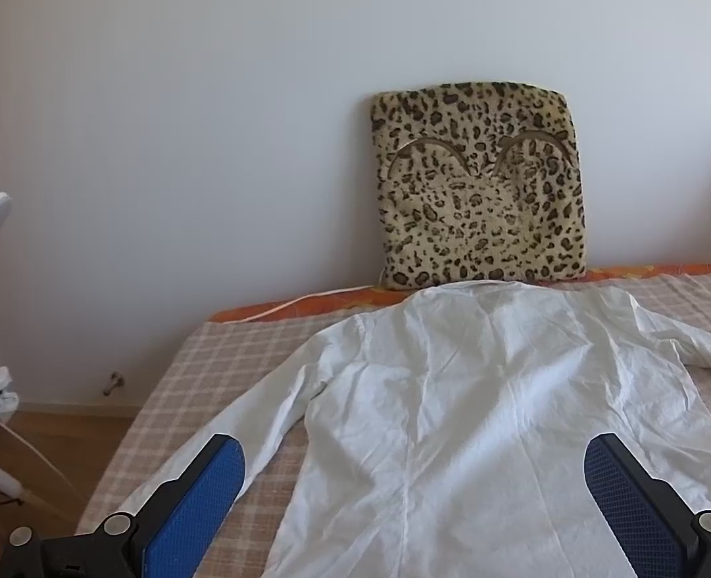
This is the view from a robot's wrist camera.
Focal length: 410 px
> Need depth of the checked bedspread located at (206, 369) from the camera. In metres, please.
0.519 metres.
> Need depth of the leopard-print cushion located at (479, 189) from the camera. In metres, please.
0.612 metres.
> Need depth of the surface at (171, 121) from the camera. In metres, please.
0.650 metres.
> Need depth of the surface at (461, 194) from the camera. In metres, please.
0.618 metres.
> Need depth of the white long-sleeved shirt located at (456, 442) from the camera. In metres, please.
0.320 metres.
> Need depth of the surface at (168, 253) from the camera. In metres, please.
0.753 metres.
